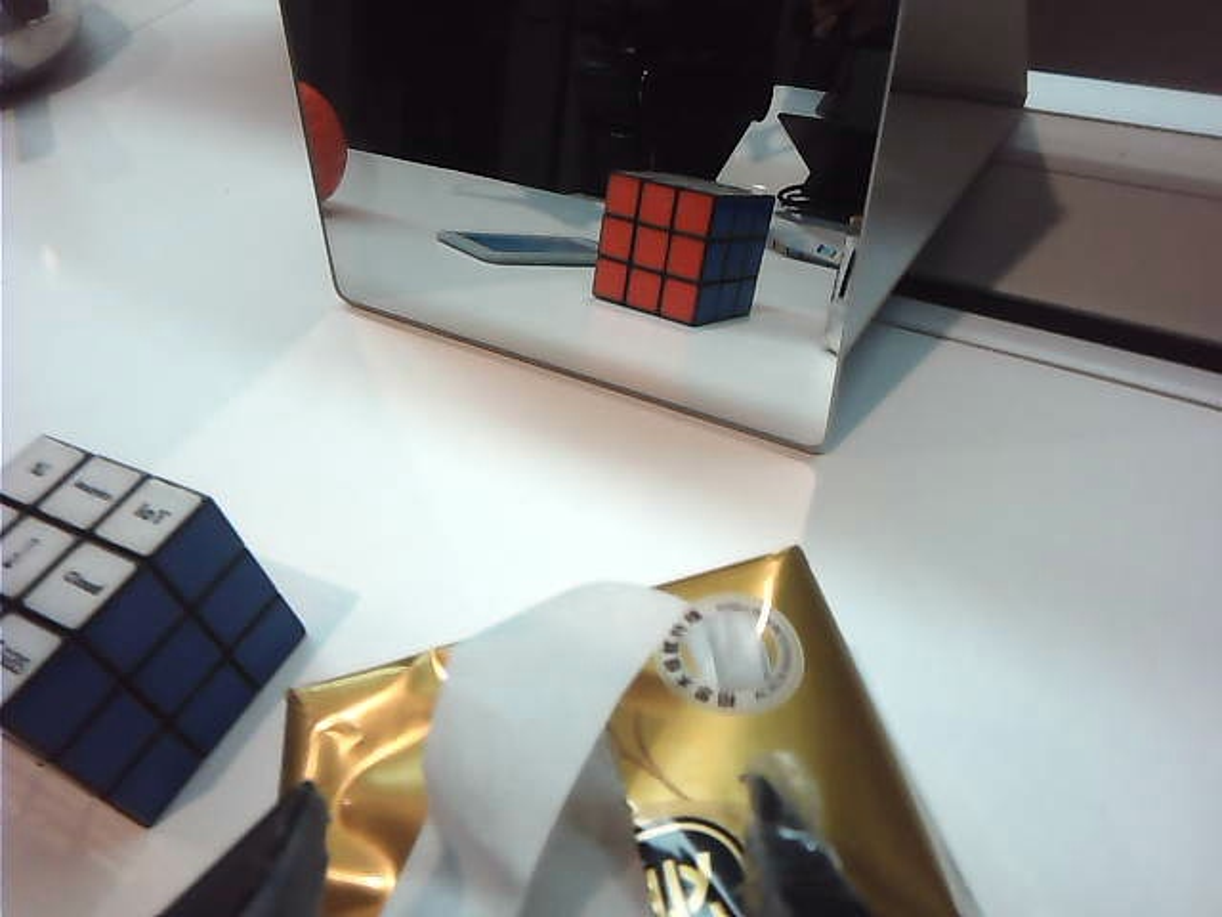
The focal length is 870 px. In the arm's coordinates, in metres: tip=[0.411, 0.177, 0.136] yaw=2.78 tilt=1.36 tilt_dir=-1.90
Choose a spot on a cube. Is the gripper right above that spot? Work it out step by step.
Cube: at (146, 629)
Spot straight below the gripper: (552, 823)
Offset right in the image: about -0.099 m
Offset up in the image: about 0.061 m
Image right, in the arm's axes = (cos(yaw), sin(yaw)) = (cos(2.78), sin(2.78)) = (-0.935, 0.354)
Image up, in the arm's axes = (-sin(yaw), cos(yaw)) = (-0.354, -0.935)
Move = offset right * image right + offset up * image up = -0.099 * (-0.935, 0.354) + 0.061 * (-0.354, -0.935) = (0.071, -0.092) m
New position = tip + move = (0.411, 0.177) + (0.071, -0.092) = (0.482, 0.085) m
Distance to move = sqrt(0.071^2 + (-0.092)^2) = 0.116 m
Lined up (within 0.02 m)? 0.116 >= 0.02, so no
